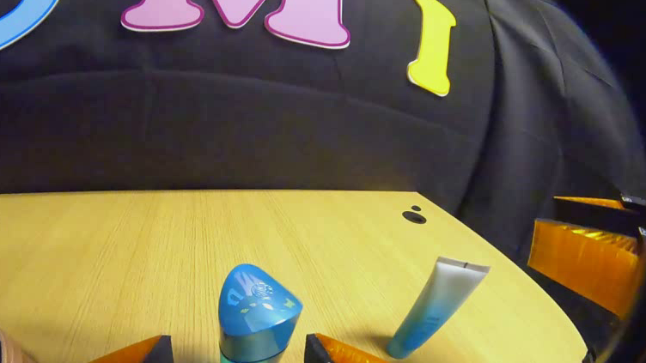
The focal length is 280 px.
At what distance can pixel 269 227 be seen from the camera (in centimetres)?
42.3

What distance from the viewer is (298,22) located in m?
0.378

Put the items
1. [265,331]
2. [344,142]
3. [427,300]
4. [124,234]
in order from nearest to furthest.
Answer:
[265,331] < [427,300] < [124,234] < [344,142]

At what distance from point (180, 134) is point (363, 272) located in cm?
37.1

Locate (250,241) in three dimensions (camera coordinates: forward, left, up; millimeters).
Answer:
(379, 102, -97)

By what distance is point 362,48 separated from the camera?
44.7 cm

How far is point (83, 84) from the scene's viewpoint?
280 mm

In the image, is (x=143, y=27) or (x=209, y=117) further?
(x=209, y=117)

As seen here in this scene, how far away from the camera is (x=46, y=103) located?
25.7cm

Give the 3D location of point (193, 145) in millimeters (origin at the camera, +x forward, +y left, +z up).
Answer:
(429, 212, 74)

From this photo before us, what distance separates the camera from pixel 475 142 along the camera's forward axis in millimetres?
695

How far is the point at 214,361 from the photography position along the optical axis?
0.592 feet

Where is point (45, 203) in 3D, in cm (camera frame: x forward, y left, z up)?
(32.3, 50.7, -2.7)

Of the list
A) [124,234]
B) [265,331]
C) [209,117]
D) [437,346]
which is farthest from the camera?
[209,117]

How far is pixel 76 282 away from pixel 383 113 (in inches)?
23.32

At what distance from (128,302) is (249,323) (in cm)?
22.6

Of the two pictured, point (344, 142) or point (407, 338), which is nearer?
point (407, 338)

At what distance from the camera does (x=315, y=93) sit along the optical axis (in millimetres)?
458

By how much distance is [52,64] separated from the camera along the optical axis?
0.756ft

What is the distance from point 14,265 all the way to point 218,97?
0.426 m

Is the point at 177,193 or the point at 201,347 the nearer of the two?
the point at 201,347

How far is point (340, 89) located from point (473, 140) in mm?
451

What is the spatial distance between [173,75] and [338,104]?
0.283m
